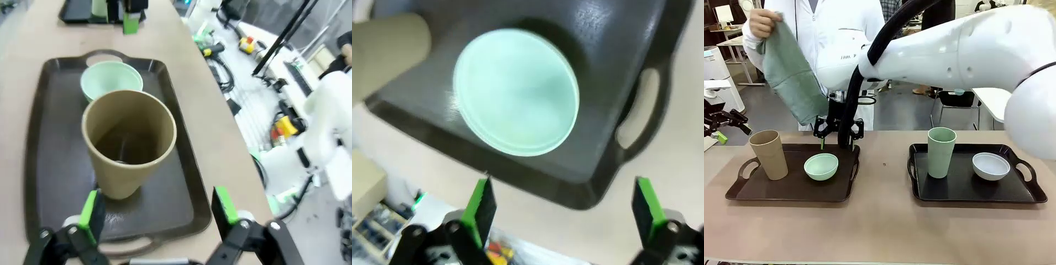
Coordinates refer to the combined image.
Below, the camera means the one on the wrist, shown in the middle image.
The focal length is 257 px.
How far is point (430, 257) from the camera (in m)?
0.086
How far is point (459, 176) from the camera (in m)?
0.372
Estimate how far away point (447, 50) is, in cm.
27.1
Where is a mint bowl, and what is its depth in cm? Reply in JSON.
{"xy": [517, 90], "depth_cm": 26.0}
